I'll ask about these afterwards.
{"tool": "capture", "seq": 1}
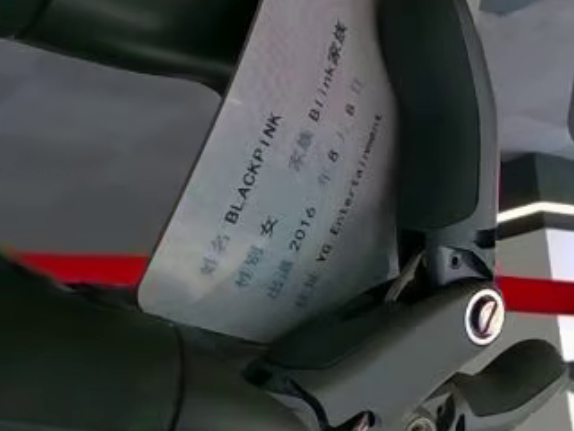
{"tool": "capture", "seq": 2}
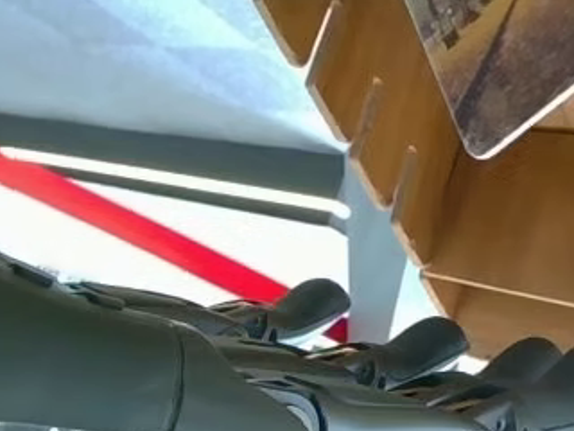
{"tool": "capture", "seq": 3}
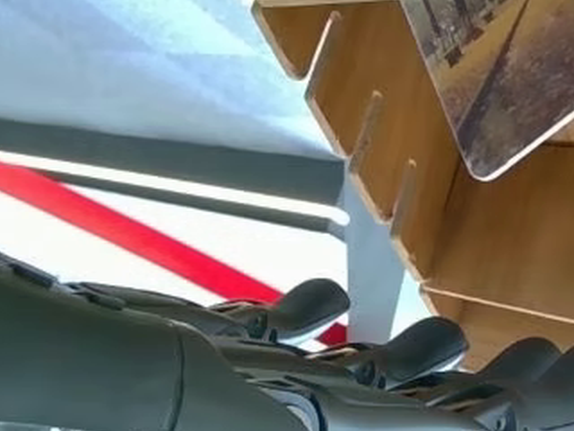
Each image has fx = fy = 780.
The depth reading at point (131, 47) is 2.97 meters.
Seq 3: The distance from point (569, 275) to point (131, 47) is 2.91 meters.
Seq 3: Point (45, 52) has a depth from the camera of 3.36 meters.
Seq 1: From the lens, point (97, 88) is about 2.32 meters away.
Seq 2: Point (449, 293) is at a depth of 0.24 meters.
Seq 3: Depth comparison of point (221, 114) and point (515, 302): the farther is point (221, 114).
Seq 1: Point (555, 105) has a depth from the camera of 2.65 meters.
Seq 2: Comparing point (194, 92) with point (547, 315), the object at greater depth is point (194, 92).
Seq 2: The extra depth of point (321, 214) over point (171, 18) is 0.82 meters.
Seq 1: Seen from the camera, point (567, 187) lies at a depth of 3.20 meters.
